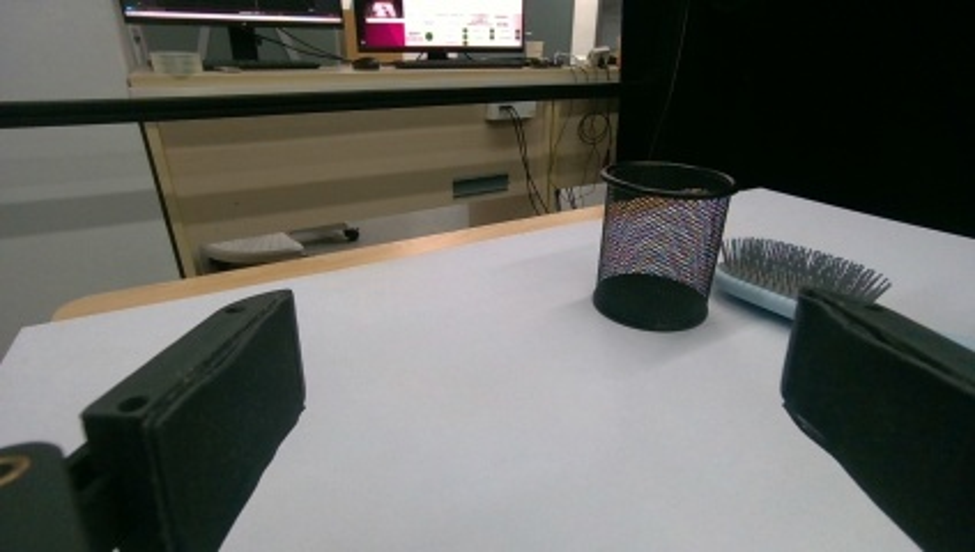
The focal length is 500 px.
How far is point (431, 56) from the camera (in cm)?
178.6
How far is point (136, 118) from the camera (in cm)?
89.8
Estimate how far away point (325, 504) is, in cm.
20.9
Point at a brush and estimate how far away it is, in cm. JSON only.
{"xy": [766, 267], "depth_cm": 38.1}
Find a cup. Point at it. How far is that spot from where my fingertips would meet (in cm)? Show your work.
Where the fingertips would meet: pixel (530, 309), depth ≈ 11.4 cm
Cup: pixel (668, 198), depth ≈ 30.0 cm
Forward = object depth − fingertip depth = 30.0 − 11.4 = 18.6 cm
Right of the fingertips ≈ 9.9 cm
Down from the fingertips ≈ -5.4 cm
Distance = √(forward² + right² + down²) = √(18.6² + 9.9² + (-5.4)²) = 21.8 cm
